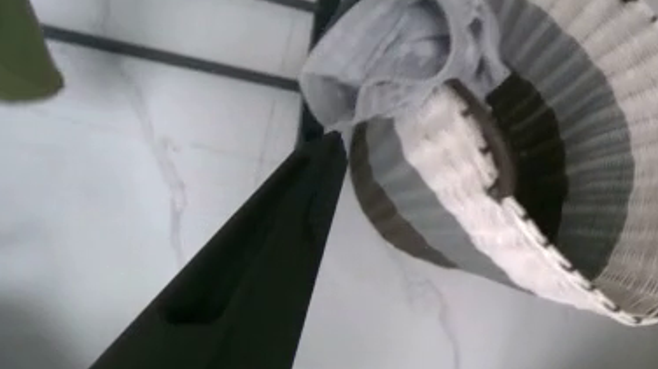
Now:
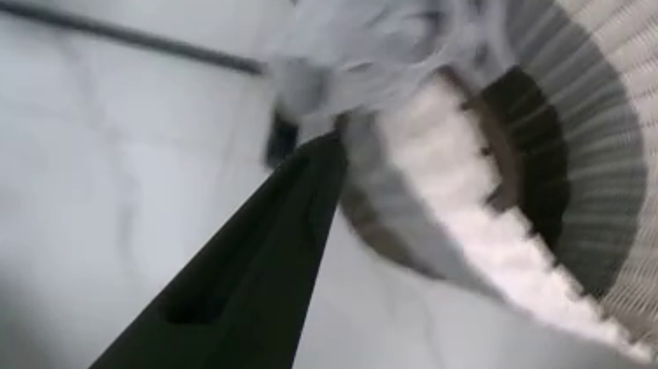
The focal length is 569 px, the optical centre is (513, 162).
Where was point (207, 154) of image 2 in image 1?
[243, 161]
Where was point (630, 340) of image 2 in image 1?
[614, 308]
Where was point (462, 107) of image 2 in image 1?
[464, 113]
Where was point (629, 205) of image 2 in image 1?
[619, 195]
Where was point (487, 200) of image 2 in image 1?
[487, 191]
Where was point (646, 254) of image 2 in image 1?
[634, 238]
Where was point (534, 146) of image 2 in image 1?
[533, 145]
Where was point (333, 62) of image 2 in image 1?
[358, 79]
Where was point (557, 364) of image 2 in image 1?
[562, 345]
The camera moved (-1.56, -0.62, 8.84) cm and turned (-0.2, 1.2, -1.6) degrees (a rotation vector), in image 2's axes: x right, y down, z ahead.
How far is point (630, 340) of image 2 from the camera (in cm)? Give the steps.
Match in image 1: (614, 308)
Lens distortion: small
With the camera's turn undone = (614, 308) rotated by (0.2, -1.2, 1.6) degrees = (598, 308)
Shift in x = 598 − 630 = -32 px
Pixels from centre = 598 − 513 = 85 px
Depth = (focal length × move right − pixels from centre × move ahead) / shift = (569 × (-1.56) − 85 × 8.84) / (-32) = (-887.64 − 751.4) / (-32) = -1639.04 / (-32) = 51.2 cm
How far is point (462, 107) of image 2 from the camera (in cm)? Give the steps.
Match in image 1: (464, 113)
Lens distortion: small
With the camera's turn undone = (464, 113) rotated by (0.2, -1.2, 1.6) degrees = (453, 109)
Shift in x = 453 − 462 = -9 px, too small to triangulate
Depth ≈ 44.0 cm
